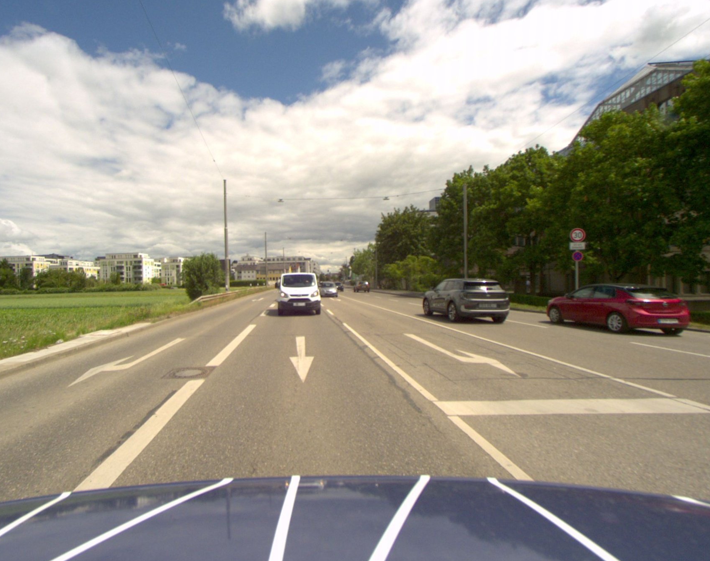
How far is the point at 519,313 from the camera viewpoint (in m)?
12.4

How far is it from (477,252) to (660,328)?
21.3m

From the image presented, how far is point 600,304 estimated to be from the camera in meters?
12.8

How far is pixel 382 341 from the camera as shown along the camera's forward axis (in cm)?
1056

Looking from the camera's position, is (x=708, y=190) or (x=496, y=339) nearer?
(x=496, y=339)

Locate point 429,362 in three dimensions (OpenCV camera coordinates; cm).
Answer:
(140, 163, 794)

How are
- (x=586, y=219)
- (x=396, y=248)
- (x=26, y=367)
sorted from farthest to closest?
1. (x=396, y=248)
2. (x=586, y=219)
3. (x=26, y=367)

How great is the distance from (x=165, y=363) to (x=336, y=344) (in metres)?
4.23

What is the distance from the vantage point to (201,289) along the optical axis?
952 inches

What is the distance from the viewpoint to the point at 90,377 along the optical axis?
6159mm

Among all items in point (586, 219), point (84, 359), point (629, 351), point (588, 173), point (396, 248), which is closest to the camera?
point (84, 359)

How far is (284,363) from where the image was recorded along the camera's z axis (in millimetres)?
7623

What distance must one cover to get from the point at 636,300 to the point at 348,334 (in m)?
8.05

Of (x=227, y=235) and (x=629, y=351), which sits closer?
(x=629, y=351)

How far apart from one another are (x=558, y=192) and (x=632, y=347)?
70.4ft

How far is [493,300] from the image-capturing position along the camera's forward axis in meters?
12.3

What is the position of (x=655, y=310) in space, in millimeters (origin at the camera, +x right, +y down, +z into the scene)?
(7490, 779, 11084)

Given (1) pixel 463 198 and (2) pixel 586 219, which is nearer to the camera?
(2) pixel 586 219

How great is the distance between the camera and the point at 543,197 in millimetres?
27301

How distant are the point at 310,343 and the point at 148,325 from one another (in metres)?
6.65

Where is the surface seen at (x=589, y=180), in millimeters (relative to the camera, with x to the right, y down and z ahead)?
(12796, -5574, 23865)

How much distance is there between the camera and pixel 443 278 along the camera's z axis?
4203 centimetres

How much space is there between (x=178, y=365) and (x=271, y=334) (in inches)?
169
